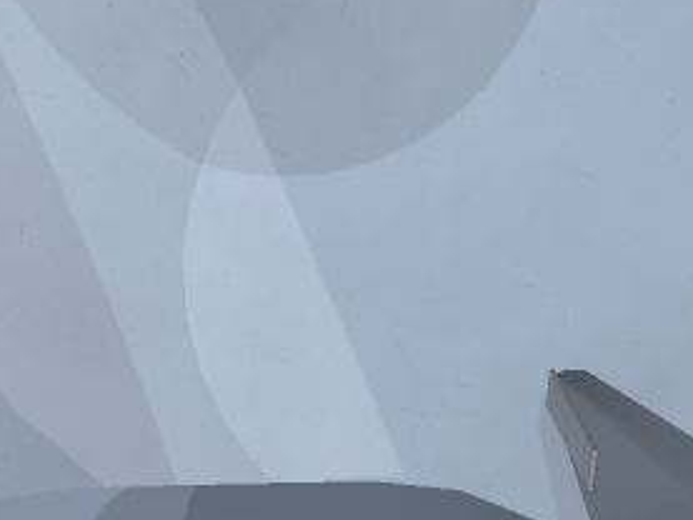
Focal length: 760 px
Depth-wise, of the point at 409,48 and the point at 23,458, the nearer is the point at 409,48.
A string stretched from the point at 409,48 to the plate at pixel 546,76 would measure 25 millimetres.
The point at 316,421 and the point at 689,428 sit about 77 millimetres from each other.
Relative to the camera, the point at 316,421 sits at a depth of 161 millimetres.
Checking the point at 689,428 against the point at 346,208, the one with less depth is the point at 346,208.
